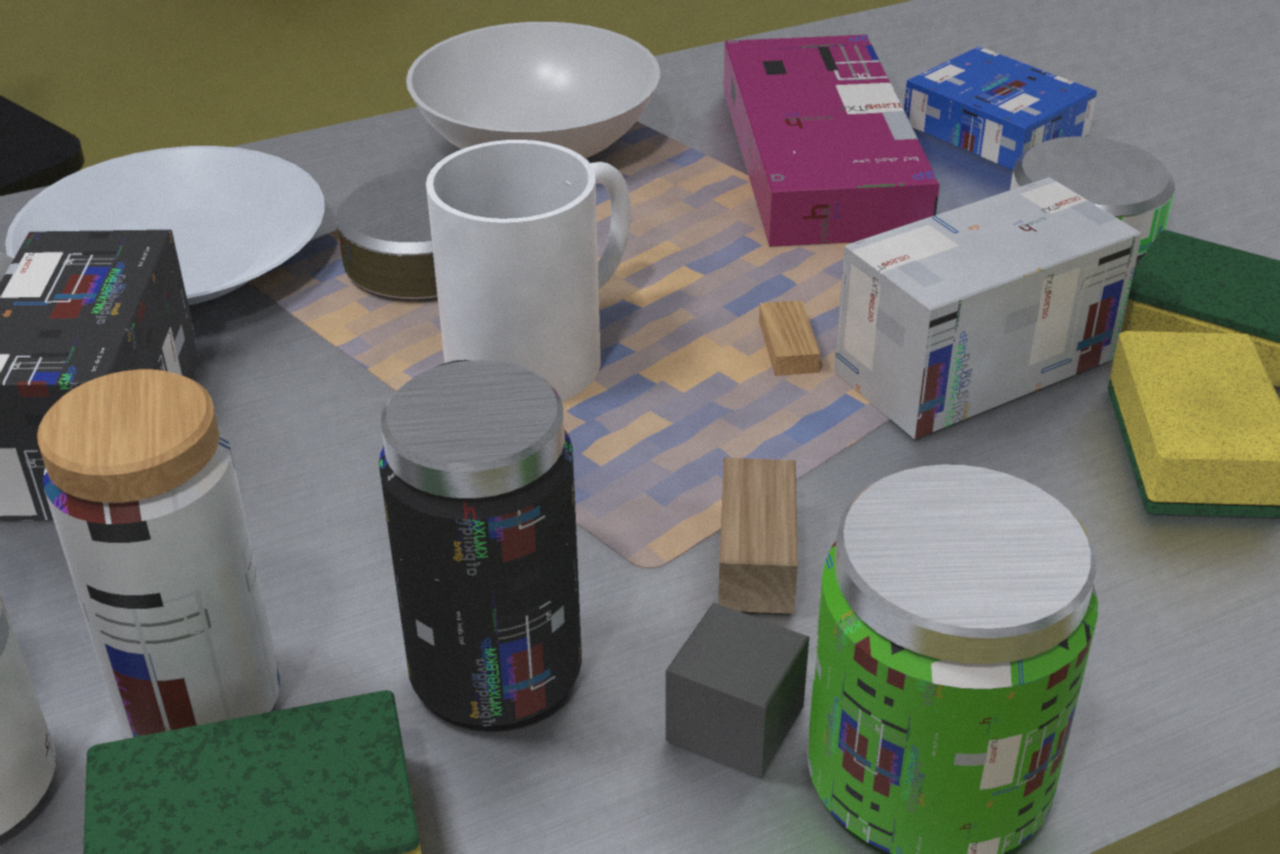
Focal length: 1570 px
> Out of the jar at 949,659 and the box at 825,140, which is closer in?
The jar
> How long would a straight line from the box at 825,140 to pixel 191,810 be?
Roughly 52.4 centimeters
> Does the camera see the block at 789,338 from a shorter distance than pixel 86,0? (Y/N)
Y
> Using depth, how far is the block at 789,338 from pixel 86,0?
Roughly 262.5 centimeters
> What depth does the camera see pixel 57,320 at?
Roughly 66.6 centimeters
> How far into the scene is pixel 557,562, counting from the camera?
Roughly 54.4 centimeters
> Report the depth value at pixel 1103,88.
Roughly 99.9 centimeters
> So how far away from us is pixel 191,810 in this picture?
Roughly 50.8 centimeters
